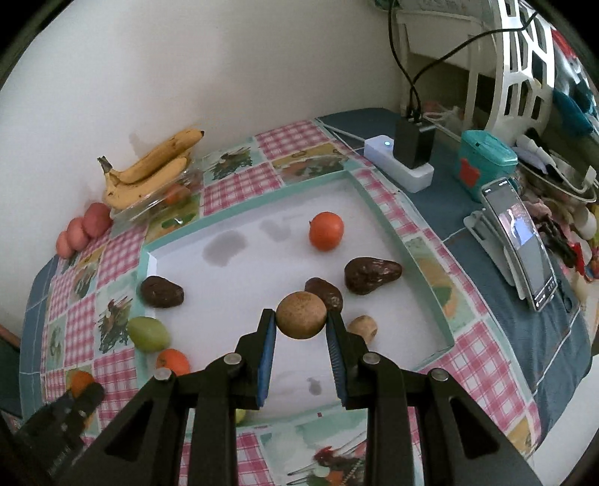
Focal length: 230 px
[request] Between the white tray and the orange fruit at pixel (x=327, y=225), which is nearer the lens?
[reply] orange fruit
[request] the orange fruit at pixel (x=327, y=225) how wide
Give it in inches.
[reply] 1.3
